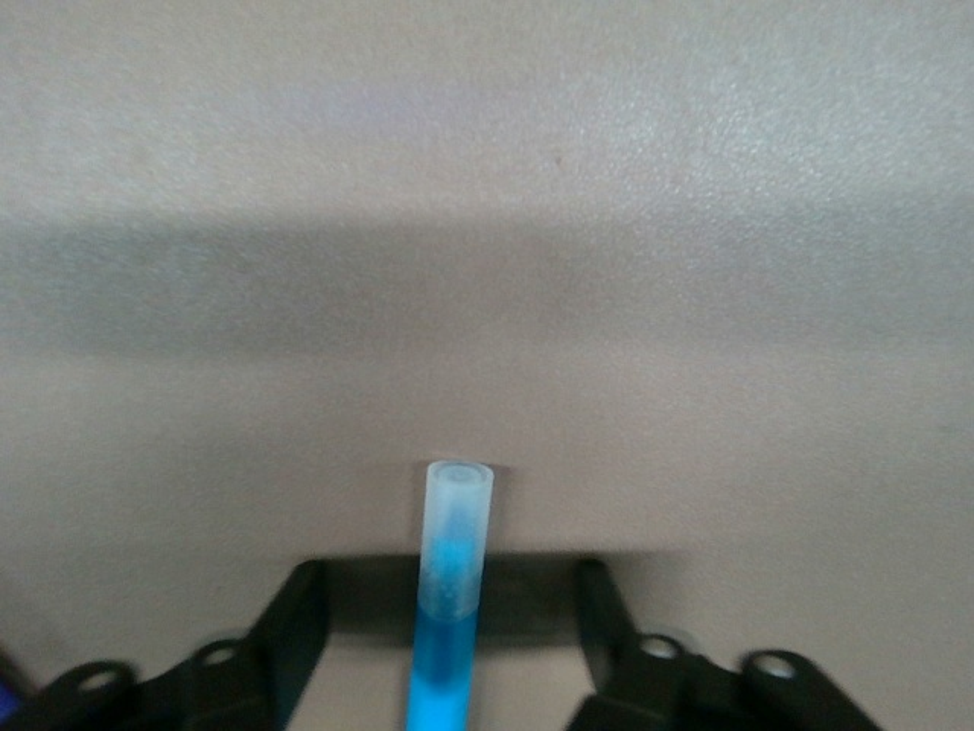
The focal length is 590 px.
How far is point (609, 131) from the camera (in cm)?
12.3
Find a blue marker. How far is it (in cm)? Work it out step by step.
Position in the image: (458, 520)
Opposite edges: (417, 594), (478, 599)
Size in pixels = sqrt((478 - 417)^2 + (599 - 594)^2) = 61 px
Actual size ≈ 1.4 cm
Depth = focal length * actual size / size in pixels = 590 * 1.4 / 61 = 13.5 cm
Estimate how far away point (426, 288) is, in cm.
13.2
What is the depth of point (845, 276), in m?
0.129
